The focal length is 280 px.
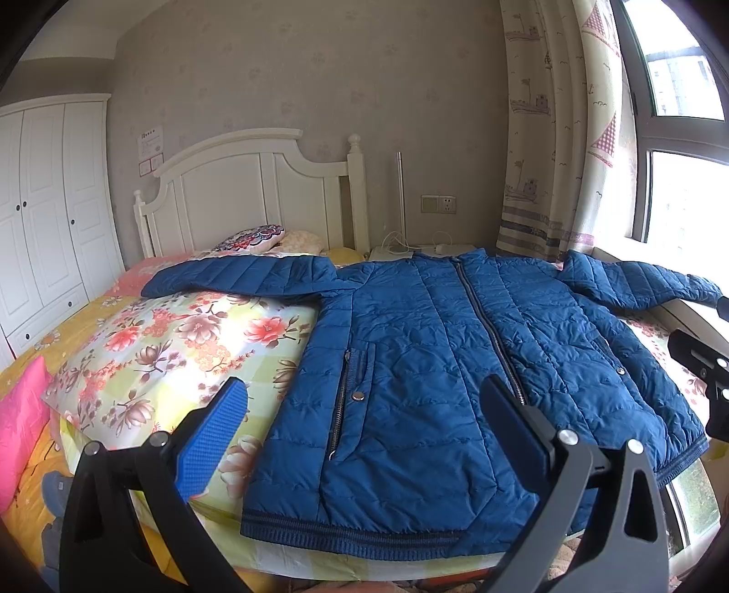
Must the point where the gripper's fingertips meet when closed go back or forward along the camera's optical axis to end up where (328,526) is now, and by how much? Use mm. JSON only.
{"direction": "forward", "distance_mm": 33}

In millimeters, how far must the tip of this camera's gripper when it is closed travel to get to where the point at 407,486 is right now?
135

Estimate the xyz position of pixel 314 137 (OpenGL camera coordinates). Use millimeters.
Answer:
(-241, 814, -1205)

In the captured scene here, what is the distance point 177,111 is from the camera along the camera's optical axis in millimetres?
1136

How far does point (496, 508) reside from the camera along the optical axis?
0.516ft

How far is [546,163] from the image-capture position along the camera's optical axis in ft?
2.673

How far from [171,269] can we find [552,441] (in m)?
0.758

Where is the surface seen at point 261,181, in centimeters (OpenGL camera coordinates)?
(-51.5, 62.0, -127.7)

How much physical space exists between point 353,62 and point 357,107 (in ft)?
0.874

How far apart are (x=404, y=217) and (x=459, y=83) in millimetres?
770

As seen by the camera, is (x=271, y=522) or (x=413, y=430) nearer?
(x=271, y=522)

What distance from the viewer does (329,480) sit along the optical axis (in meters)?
0.204

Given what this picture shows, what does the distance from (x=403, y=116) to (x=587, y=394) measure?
4.383ft

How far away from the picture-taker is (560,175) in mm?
693

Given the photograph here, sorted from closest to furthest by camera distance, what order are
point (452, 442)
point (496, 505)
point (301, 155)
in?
1. point (496, 505)
2. point (452, 442)
3. point (301, 155)

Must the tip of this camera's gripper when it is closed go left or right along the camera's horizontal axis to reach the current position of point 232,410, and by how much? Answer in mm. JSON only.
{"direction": "left", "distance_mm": 52}

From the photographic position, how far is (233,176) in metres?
1.270

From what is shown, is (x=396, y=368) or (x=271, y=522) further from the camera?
(x=396, y=368)

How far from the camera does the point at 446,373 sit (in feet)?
1.013

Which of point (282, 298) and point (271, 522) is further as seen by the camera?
point (282, 298)

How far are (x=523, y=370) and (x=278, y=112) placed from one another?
1.495 metres

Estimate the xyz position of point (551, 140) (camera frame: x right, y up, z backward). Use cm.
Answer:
(71.5, 62.0, -76.7)

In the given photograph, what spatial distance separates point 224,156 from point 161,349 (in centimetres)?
126.0

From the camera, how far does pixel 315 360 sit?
0.365 m

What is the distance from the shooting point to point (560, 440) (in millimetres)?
62

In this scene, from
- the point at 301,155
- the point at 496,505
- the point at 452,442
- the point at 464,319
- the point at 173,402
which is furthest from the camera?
the point at 301,155

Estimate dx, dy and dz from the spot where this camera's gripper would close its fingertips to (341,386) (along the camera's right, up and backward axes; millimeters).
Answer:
(-26, -61, -189)
